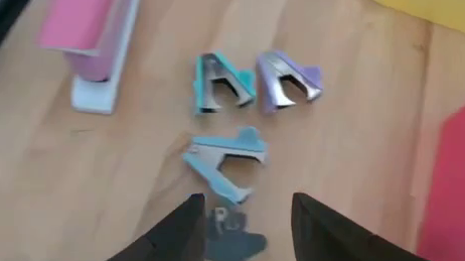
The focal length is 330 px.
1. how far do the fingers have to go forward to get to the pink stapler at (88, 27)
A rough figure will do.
4 in.
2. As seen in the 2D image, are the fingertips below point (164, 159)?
Yes.
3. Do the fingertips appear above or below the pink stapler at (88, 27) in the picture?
The fingertips appear below the pink stapler at (88, 27) in the picture.
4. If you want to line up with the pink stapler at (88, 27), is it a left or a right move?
Left, as far as I can tell.
